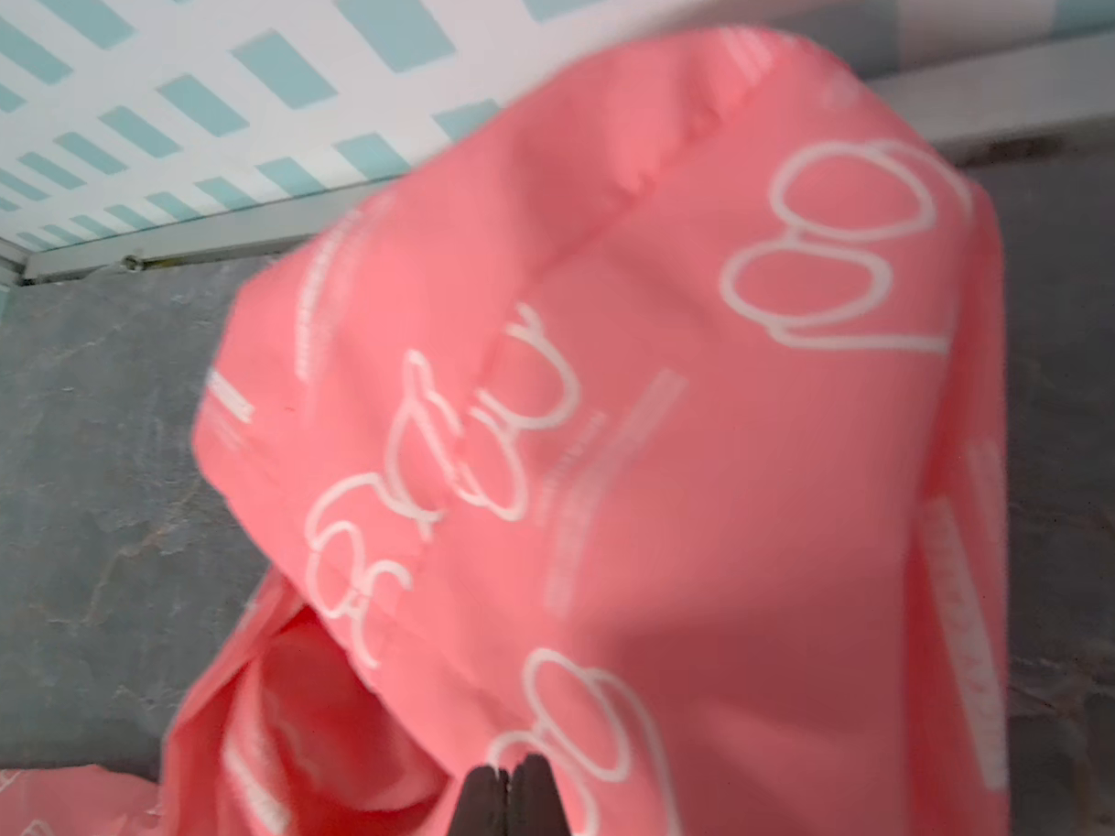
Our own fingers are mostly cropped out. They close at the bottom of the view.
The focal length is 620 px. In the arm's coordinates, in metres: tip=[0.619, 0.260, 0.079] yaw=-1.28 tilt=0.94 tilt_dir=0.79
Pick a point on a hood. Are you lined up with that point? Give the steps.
Hood: pixel (633, 407)
Where the gripper would land if lowered straight down: (653, 780)
Offset right in the picture ≈ 0.024 m, ignoring height (the point only appears left of the landing spot because of the viewpoint)
Offset up in the picture ≈ 0.061 m
Picture right, in the arm's axes = (cos(yaw), sin(yaw)) = (cos(-1.28), sin(-1.28)) = (0.287, -0.958)
Picture up, in the arm's axes = (-sin(yaw), cos(yaw)) = (0.958, 0.287)
Move = offset right * picture right + offset up * picture up = 0.024 * (0.287, -0.958) + 0.061 * (0.958, 0.287) = (0.065, -0.005) m
Target = tip + move = (0.619, 0.260) + (0.065, -0.005) = (0.684, 0.255) m
Distance to move = sqrt(0.065^2 + (-0.005)^2) = 0.065 m
Lined up (within 0.02 m)? 0.065 >= 0.02, so no
